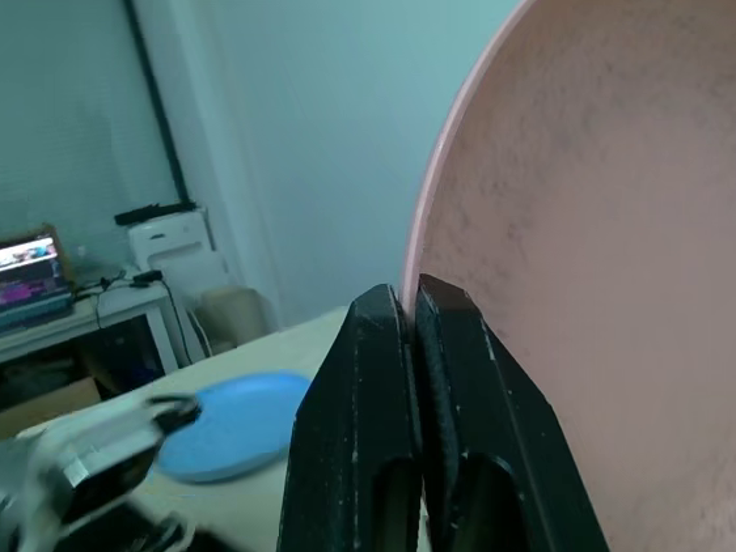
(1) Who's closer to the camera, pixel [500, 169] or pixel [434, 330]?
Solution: Pixel [434, 330].
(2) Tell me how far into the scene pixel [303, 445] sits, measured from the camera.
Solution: 6.3 cm.
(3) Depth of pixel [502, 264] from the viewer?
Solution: 11.4 cm.
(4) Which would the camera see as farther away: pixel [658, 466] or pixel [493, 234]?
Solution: Pixel [658, 466].
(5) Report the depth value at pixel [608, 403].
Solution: 12.7 cm.
